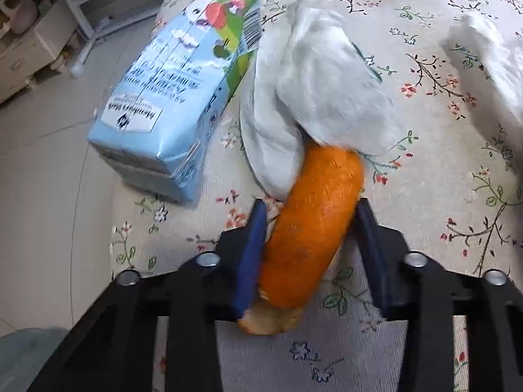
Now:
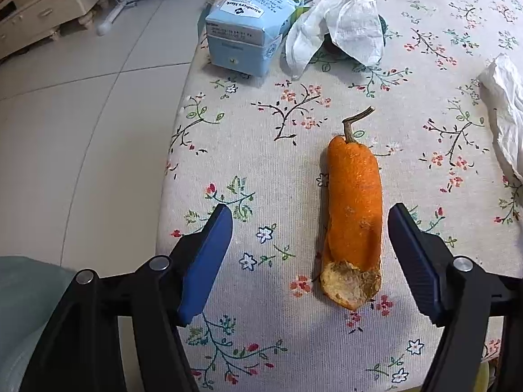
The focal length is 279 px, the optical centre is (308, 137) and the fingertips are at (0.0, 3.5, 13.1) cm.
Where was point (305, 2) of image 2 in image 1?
[249, 44]
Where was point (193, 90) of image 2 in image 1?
[118, 220]
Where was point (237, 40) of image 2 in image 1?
[135, 167]
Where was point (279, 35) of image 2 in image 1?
[200, 136]
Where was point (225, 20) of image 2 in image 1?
[107, 141]
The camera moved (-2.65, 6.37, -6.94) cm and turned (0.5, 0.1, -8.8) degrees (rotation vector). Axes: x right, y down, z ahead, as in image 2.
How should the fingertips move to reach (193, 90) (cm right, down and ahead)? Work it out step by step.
In image 1: (118, 220)
Lens distortion: too large to triangulate
Depth by eye ≈ 19.3 cm
Right of the camera ≈ -8.6 cm
Down from the camera ≈ -3.5 cm
Offset = (right, down, depth) - fingertips = (-8.6, -3.5, 19.3) - (0.0, 3.5, 13.1) = (-8.6, -7.0, 6.2) cm
Would the fingertips close on that exact spot? no
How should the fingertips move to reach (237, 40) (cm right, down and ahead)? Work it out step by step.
In image 1: (135, 167)
Lens distortion: too large to triangulate
Depth by eye ≈ 16.7 cm
Right of the camera ≈ -4.5 cm
Down from the camera ≈ -6.2 cm
Offset = (right, down, depth) - fingertips = (-4.5, -6.2, 16.7) - (0.0, 3.5, 13.1) = (-4.5, -9.7, 3.6) cm
Would the fingertips close on that exact spot? no
